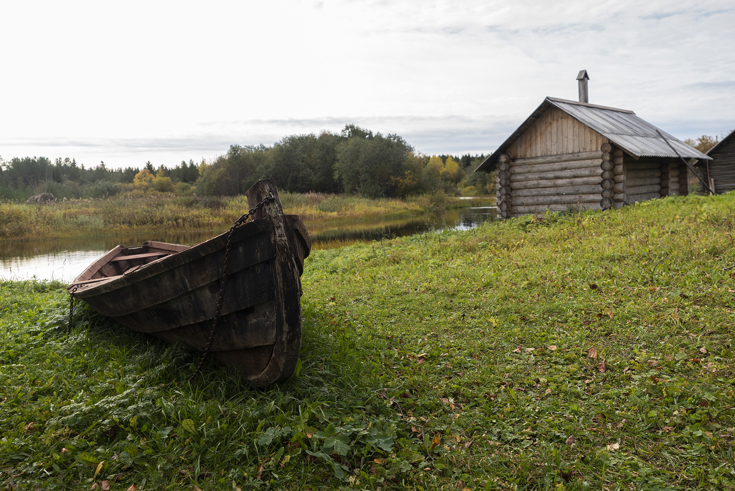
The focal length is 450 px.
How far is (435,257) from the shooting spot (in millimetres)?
10808

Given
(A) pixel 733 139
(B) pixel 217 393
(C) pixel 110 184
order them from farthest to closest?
(C) pixel 110 184 > (A) pixel 733 139 > (B) pixel 217 393

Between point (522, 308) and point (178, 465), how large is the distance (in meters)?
4.72

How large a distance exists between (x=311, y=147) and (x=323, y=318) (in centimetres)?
4279

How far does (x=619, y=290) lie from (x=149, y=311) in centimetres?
605

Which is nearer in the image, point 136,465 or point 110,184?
point 136,465

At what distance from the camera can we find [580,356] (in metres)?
4.70

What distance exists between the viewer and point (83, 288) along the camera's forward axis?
5406mm

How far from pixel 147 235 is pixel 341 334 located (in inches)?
877

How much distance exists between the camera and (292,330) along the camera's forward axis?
12.3 feet

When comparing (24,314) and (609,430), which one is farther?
(24,314)

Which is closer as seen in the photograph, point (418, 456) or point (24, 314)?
point (418, 456)

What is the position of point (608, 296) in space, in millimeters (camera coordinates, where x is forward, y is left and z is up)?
(6230, -3412, -720)

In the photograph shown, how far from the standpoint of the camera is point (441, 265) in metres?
9.77

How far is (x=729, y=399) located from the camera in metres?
3.47

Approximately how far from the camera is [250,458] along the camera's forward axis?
3.22 m

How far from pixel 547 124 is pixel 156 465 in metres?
15.5

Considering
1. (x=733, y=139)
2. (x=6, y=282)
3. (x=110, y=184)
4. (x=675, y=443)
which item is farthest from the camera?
(x=110, y=184)

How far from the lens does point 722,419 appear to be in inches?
130

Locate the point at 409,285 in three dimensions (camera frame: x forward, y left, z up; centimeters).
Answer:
(833, -79, -74)

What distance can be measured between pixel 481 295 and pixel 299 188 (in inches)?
1615

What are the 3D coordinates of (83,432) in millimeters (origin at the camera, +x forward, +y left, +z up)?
(3413, 2106, -1391)

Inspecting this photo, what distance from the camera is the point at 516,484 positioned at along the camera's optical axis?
3.00 meters
